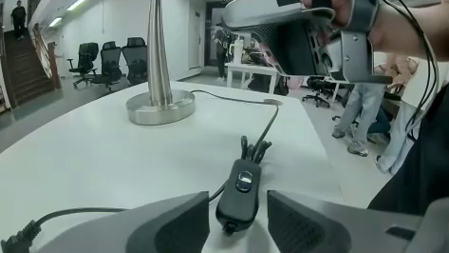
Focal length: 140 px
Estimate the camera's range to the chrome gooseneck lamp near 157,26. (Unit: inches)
8.4 inches
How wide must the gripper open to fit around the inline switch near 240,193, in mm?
25 millimeters
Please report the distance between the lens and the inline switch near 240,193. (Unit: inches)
3.9 inches
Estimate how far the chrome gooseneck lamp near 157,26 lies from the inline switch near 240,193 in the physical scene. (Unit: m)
0.299 meters
